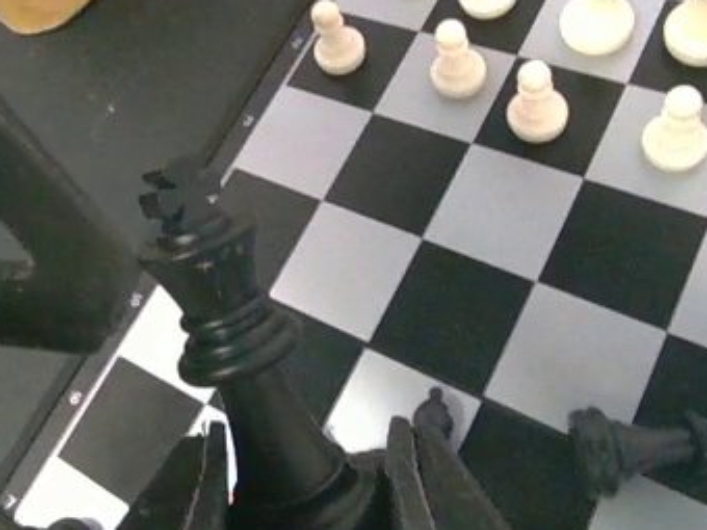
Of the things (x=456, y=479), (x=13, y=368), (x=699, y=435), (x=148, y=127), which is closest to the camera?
(x=456, y=479)

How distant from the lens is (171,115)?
0.908 feet

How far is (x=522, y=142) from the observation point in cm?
22.4

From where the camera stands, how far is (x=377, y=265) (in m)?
0.219

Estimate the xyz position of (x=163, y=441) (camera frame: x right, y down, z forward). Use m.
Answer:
(-0.050, 0.046, 0.213)

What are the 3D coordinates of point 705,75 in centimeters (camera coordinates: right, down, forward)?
(9.3, -5.0, 21.9)

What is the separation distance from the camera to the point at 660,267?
0.202m

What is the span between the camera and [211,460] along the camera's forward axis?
0.275 ft

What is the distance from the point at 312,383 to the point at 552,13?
12.8 cm

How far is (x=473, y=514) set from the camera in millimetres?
73

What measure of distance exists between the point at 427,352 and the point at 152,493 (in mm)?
136

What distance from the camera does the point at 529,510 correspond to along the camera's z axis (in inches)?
7.38

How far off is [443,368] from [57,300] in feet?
0.370

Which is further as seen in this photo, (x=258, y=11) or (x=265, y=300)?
(x=258, y=11)

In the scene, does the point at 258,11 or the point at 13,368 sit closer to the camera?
the point at 13,368

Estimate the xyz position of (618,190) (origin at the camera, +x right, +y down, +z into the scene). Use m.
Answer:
(0.067, -0.019, 0.212)

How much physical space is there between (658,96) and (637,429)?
0.092 m

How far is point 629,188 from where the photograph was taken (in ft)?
0.695

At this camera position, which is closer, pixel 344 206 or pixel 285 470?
pixel 285 470

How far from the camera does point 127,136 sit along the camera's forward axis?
0.910 ft

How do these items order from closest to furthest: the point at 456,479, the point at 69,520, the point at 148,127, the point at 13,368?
the point at 456,479 → the point at 69,520 → the point at 13,368 → the point at 148,127

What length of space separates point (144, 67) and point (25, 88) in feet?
0.167
